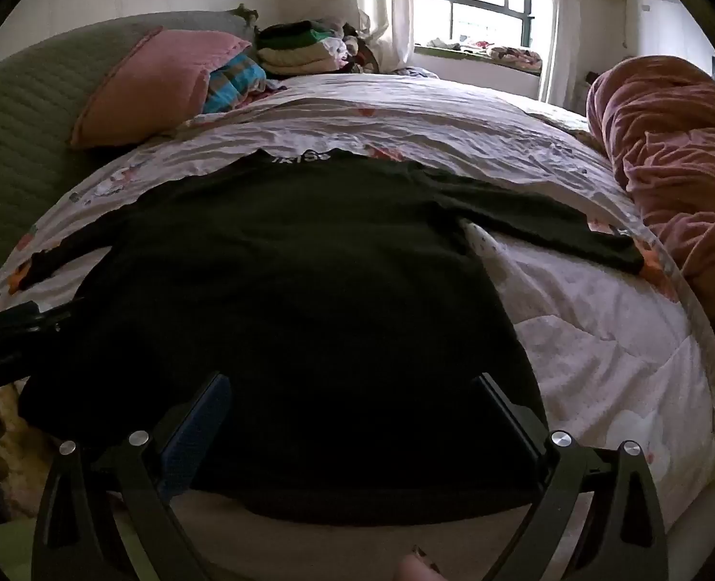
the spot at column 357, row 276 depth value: 9.0 inches
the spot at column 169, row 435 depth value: 2.6 inches
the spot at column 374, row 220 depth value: 11.6 inches
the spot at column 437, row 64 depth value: 80.5 inches
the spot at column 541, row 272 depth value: 9.2 inches
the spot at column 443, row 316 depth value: 7.8 inches
